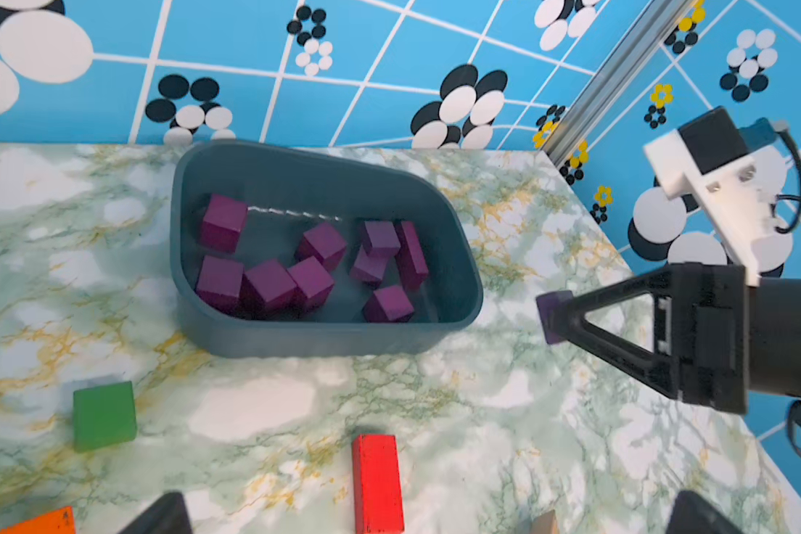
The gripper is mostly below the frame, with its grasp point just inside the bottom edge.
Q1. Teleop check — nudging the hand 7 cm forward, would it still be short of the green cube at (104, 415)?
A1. Yes.

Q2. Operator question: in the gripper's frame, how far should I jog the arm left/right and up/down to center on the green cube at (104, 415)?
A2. 18.5 cm to the left, 12.6 cm down.

